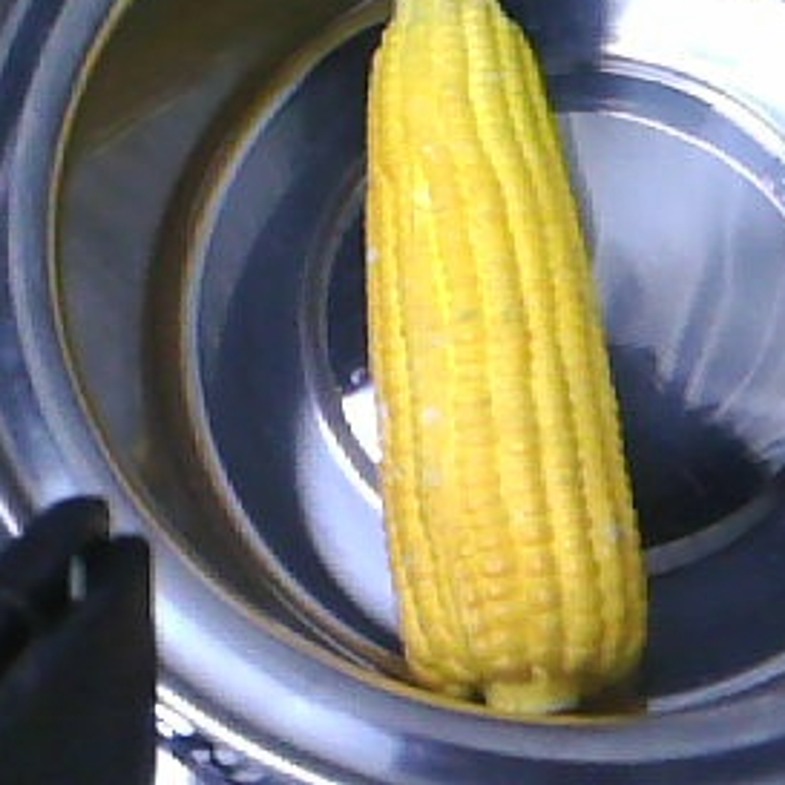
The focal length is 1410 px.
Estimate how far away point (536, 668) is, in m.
0.25
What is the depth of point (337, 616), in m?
0.31
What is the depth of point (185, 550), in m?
0.24
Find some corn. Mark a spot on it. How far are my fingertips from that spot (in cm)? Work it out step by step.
Where the fingertips would meet: pixel (504, 588), depth: about 11.7 cm
Corn: pixel (507, 484), depth: about 26.8 cm
Forward = object depth - fingertip depth = 26.8 - 11.7 = 15.1 cm
Right of the fingertips: about 0.4 cm
Down from the fingertips: about 2.2 cm
Total distance = sqrt(forward^2 + right^2 + down^2) = sqrt(15.1^2 + 0.4^2 + 2.2^2) = 15.3 cm
